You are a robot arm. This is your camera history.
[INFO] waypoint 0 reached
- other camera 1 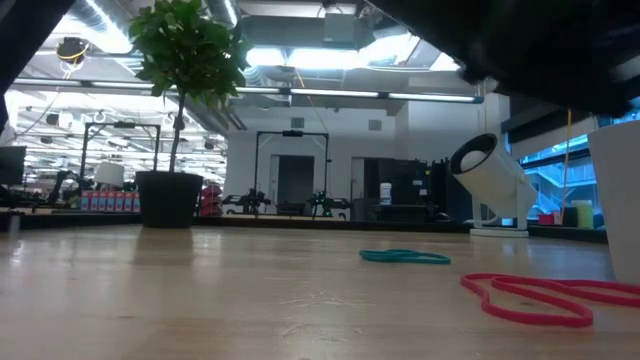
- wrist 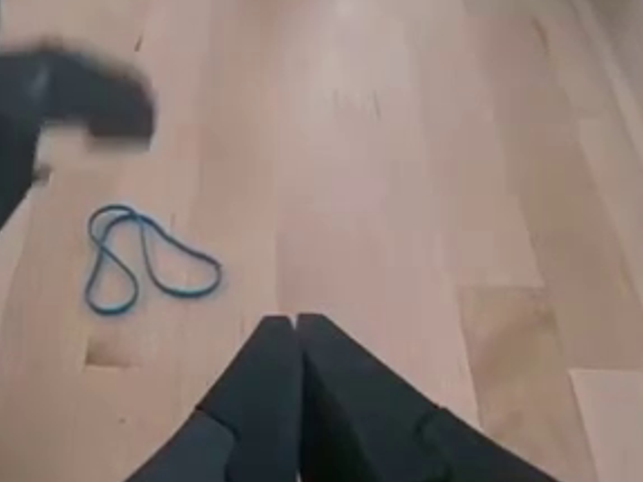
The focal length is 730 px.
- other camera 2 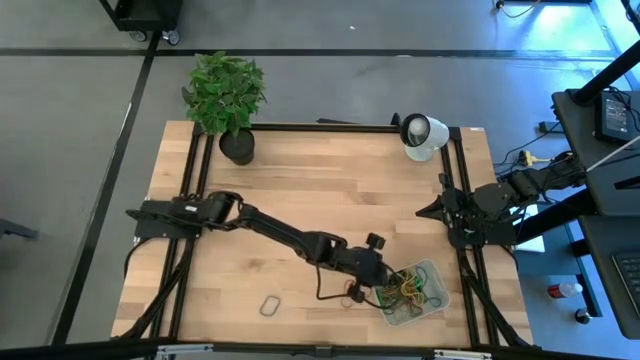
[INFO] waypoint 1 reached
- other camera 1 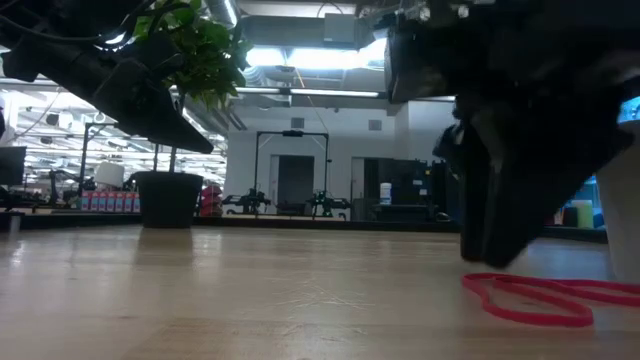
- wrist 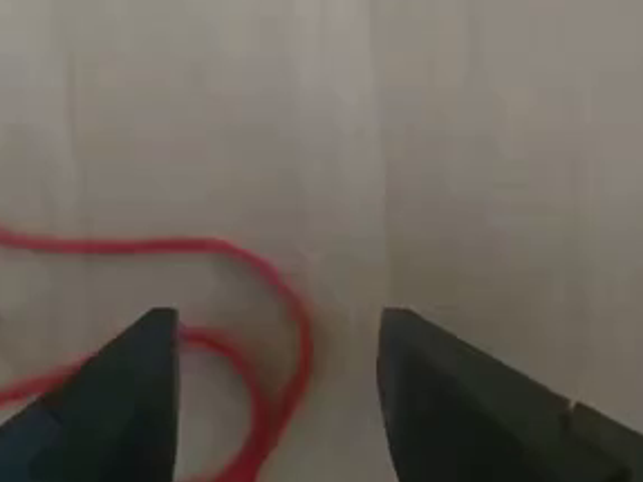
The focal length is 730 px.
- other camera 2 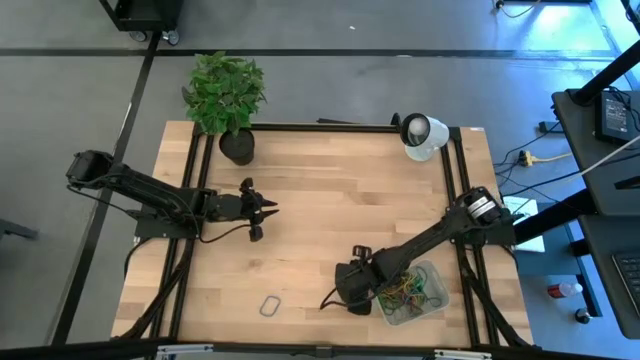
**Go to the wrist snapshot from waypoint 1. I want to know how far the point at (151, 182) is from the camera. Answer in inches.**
4.4

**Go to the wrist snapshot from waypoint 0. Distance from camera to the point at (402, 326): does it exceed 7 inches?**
Yes.

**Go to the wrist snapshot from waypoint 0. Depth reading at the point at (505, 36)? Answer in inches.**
21.6

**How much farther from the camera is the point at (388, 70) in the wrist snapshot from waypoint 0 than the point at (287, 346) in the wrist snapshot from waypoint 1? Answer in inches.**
15.6

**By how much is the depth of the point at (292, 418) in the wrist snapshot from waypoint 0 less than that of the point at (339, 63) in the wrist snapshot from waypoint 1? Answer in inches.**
1.5

